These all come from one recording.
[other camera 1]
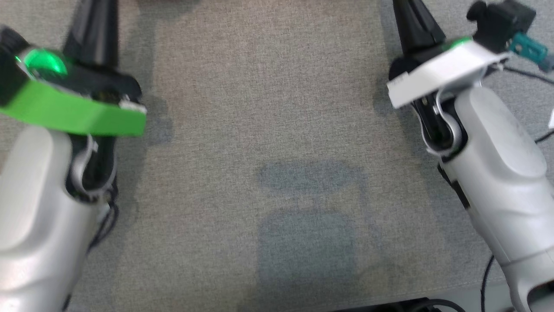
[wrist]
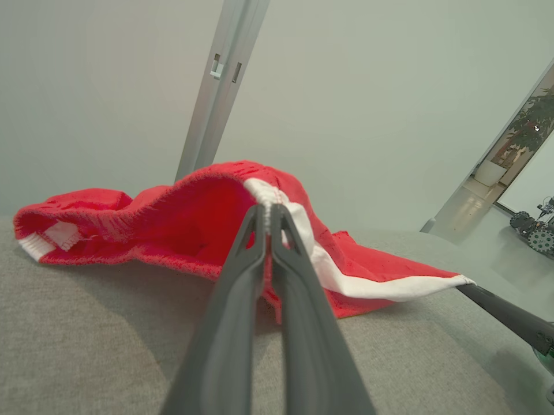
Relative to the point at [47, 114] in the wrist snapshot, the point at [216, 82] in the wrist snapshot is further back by eleven centimetres.
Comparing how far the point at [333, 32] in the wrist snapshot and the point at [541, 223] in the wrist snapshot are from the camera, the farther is the point at [541, 223] in the wrist snapshot.
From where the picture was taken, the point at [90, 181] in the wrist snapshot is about forty-two centimetres away.
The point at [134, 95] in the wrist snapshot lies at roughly thirty-eight centimetres from the camera.
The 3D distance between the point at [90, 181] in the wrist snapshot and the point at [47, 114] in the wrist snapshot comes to twelve centimetres.
